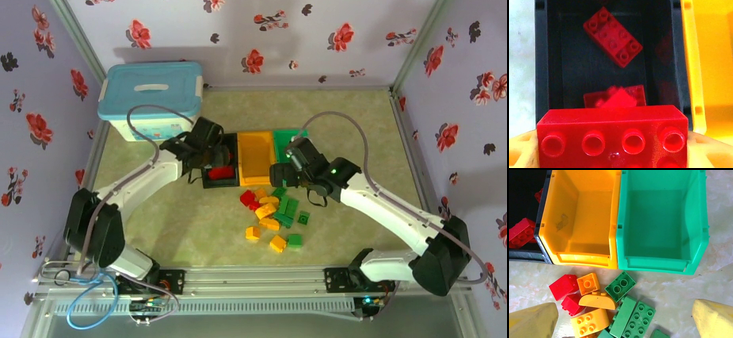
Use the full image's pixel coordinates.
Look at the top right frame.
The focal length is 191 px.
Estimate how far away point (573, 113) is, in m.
0.084
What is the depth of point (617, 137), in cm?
7.4
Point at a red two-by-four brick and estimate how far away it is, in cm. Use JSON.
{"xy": [611, 141], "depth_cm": 7.4}
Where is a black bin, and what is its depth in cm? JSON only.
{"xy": [542, 52], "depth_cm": 14.2}
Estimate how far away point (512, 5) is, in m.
0.219
